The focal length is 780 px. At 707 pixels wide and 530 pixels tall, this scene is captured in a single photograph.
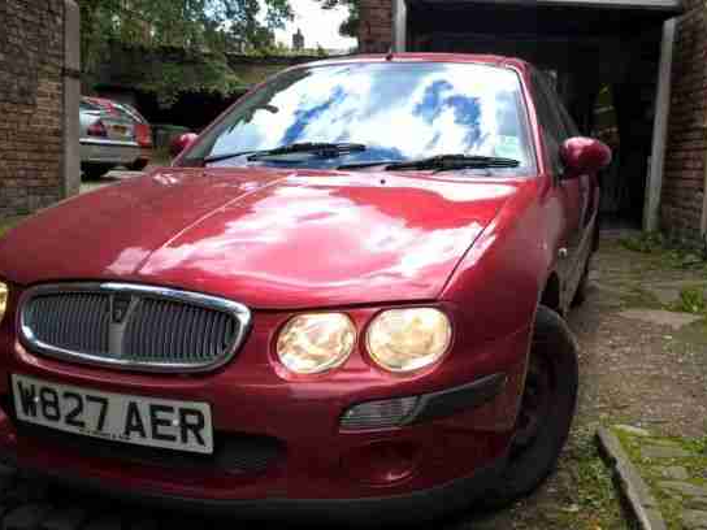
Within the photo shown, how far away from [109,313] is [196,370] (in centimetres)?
29

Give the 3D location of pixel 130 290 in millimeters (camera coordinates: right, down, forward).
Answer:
(-549, 63, 1947)

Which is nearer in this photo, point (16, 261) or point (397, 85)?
point (16, 261)

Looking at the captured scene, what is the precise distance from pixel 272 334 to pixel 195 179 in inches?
44.8

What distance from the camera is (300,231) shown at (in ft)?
7.12

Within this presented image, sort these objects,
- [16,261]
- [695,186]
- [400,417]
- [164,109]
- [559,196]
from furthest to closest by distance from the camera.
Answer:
[164,109] → [695,186] → [559,196] → [16,261] → [400,417]

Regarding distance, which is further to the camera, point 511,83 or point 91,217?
point 511,83

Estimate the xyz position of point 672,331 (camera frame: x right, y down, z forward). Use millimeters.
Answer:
(1874, 393, 4506)

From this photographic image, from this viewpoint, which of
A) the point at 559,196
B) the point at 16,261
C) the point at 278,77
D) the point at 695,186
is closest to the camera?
the point at 16,261

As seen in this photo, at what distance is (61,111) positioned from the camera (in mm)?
9071

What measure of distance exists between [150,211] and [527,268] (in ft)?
3.76

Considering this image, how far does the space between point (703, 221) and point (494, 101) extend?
15.4ft

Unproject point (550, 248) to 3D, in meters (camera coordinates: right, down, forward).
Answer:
(0.66, -0.05, 2.60)

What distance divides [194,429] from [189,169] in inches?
57.0

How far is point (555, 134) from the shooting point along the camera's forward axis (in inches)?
141

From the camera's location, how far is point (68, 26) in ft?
29.5

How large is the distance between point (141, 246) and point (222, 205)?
37 cm

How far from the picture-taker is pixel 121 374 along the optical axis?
1.90m

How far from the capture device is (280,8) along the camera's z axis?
1106 inches

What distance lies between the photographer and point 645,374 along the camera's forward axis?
146 inches

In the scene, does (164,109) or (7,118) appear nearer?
(7,118)

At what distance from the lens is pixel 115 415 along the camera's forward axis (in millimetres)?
1909

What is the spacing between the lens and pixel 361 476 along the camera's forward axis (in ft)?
6.08
